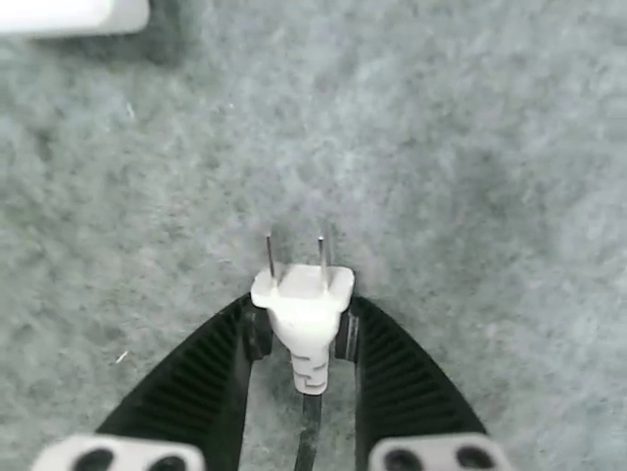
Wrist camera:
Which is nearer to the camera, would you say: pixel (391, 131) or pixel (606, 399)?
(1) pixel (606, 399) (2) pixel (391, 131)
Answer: 2
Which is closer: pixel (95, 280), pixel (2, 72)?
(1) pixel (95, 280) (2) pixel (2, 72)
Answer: 2
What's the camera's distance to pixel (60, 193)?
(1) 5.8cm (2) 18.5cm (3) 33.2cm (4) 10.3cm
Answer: 4
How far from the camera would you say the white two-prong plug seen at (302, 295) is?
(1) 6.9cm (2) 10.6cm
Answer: 2
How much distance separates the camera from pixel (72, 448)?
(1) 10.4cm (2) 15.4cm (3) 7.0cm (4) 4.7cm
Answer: 3
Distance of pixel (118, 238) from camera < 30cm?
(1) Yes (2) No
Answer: 1
